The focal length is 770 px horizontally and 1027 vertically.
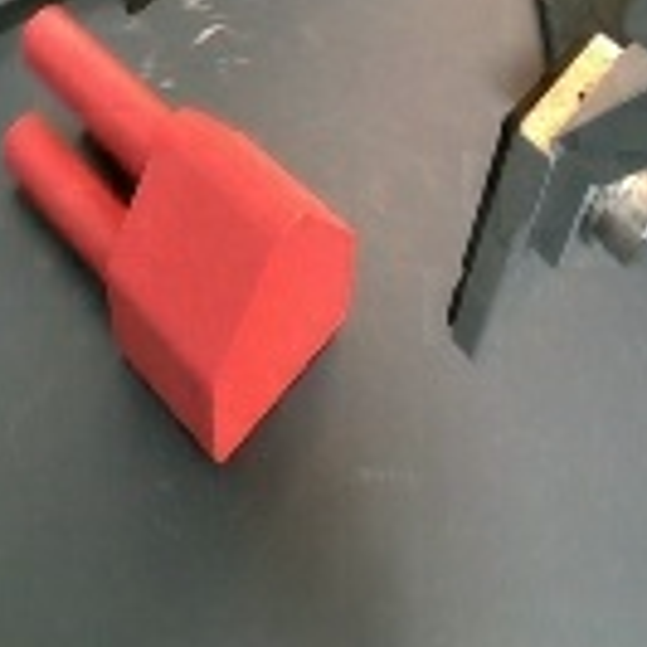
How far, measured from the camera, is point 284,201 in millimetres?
175

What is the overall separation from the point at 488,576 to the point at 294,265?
0.256 ft

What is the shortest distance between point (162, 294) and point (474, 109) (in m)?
0.14

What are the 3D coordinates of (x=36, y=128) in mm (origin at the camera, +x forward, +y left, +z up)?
(222, 87, 44)

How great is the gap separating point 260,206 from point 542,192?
7.9 cm

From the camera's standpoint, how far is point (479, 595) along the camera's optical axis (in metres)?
0.20

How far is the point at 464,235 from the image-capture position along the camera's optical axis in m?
0.25

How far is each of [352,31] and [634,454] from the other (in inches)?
5.78

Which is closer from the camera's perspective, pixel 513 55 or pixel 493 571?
pixel 493 571

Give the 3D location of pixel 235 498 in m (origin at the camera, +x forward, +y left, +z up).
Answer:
(0.198, 0.023, -0.034)

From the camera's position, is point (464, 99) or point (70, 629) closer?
point (70, 629)

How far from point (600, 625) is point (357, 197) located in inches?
4.57

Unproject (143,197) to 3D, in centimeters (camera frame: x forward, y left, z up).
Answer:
(18.6, 4.5, 2.4)

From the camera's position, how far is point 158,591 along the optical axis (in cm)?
18.5

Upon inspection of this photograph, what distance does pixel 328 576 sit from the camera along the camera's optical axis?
19.3 centimetres

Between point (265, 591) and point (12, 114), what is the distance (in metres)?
0.15

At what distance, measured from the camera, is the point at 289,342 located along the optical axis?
0.648 ft

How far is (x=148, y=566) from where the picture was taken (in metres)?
0.19

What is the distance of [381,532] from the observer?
20.0 cm

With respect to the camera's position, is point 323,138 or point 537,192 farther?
point 323,138

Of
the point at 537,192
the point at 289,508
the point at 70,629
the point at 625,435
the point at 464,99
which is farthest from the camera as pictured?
the point at 464,99

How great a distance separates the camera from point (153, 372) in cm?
19.7

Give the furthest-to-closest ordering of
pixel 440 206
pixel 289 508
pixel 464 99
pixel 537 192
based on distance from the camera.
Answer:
pixel 464 99 > pixel 440 206 > pixel 289 508 > pixel 537 192
